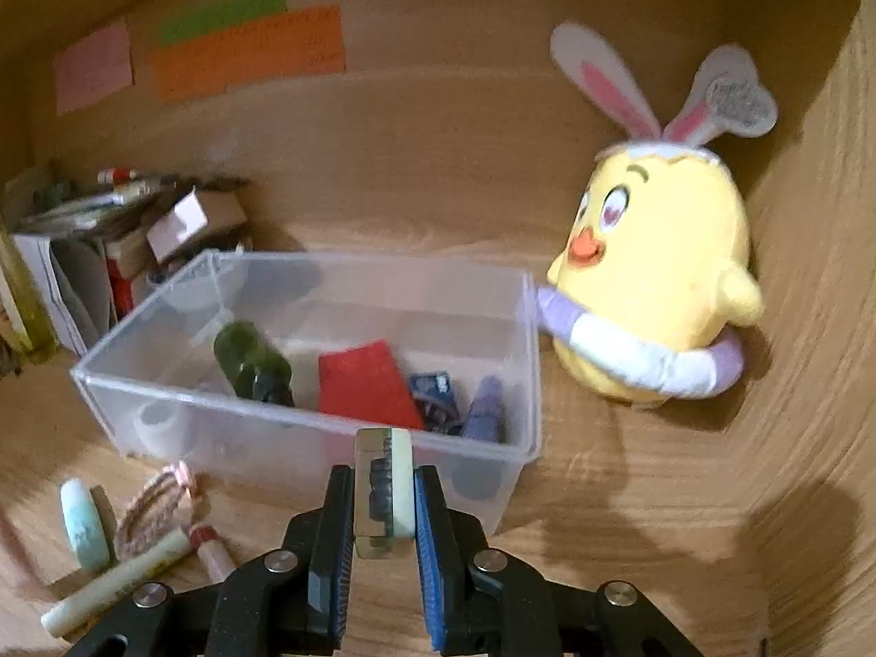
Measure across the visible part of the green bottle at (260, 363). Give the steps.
True span ≈ 4.0 cm
Edges: (228, 382), (281, 352)
Apparent span = √((281 - 228)² + (382 - 352)²) = 61 px
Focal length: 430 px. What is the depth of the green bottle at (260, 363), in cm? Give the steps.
Distance = focal length × true span / apparent span = 430 × 4.0 / 61 = 28.2 cm
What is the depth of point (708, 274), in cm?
17.3
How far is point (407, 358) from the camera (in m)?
0.323
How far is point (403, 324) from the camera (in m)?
0.320
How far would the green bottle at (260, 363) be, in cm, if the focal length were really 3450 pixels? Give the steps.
Distance = focal length × true span / apparent span = 3450 × 4.0 / 61 = 226.2 cm
